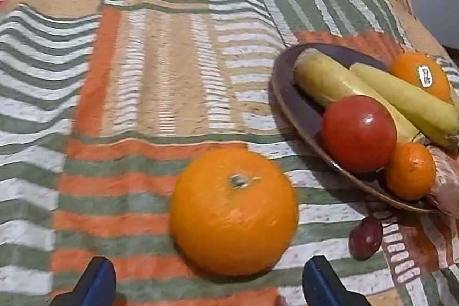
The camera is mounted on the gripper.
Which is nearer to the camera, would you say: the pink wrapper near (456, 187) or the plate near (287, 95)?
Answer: pink wrapper
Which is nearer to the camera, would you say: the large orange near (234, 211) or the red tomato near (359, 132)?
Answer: large orange
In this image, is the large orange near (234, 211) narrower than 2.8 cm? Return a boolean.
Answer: False
